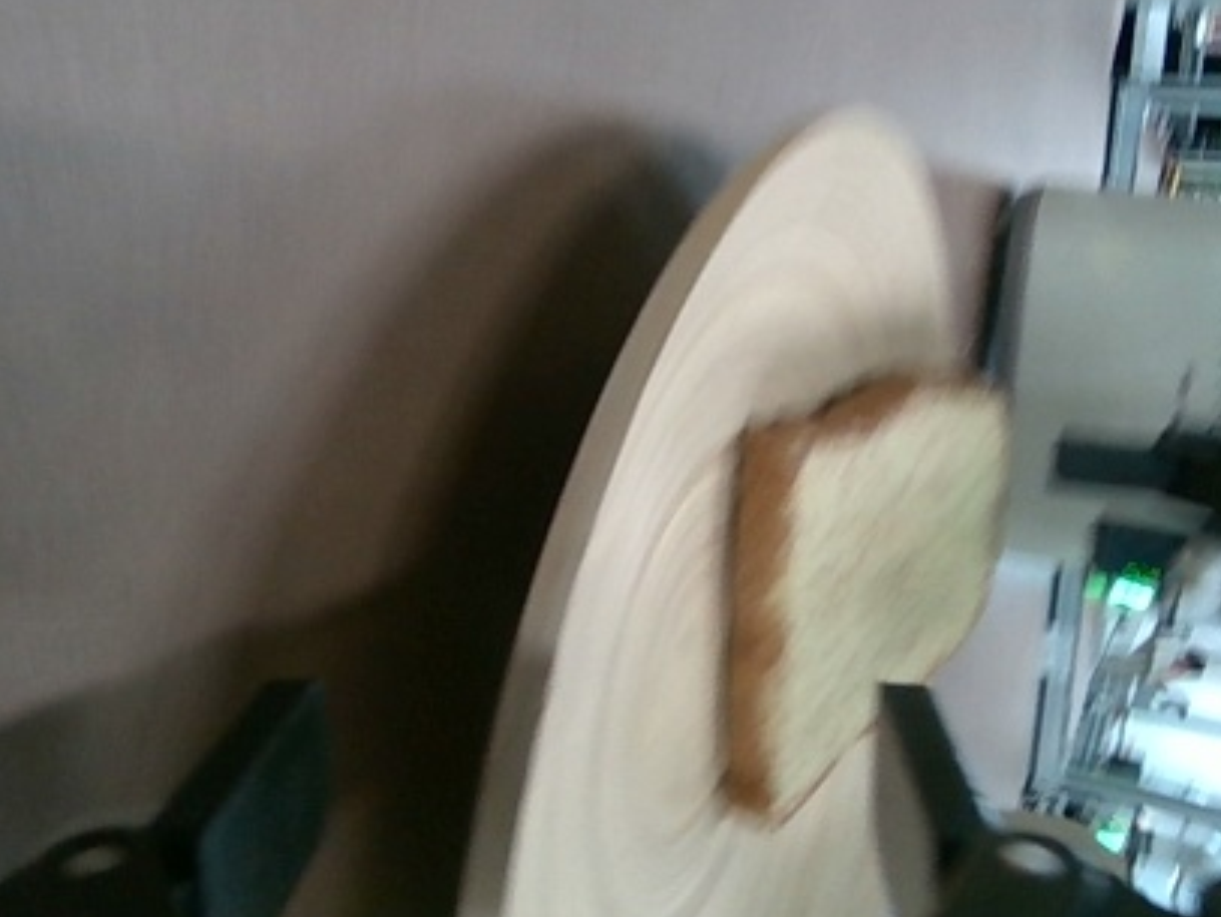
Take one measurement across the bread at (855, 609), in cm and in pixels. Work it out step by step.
Real size ≈ 11.9 cm
Edges: (840, 759), (880, 374)
Size in the image = √((880 − 840)² + (759 − 374)²) = 387 px
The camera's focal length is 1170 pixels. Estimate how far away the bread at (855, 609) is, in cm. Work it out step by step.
Depth = focal length × real size ÷ size in the image = 1170 × 11.9 ÷ 387 = 36.0 cm
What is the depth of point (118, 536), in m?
0.148
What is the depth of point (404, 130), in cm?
19.2
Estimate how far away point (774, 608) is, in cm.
30.8
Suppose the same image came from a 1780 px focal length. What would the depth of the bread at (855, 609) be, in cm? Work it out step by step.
Depth = focal length × real size ÷ size in the image = 1780 × 11.9 ÷ 387 = 54.7 cm
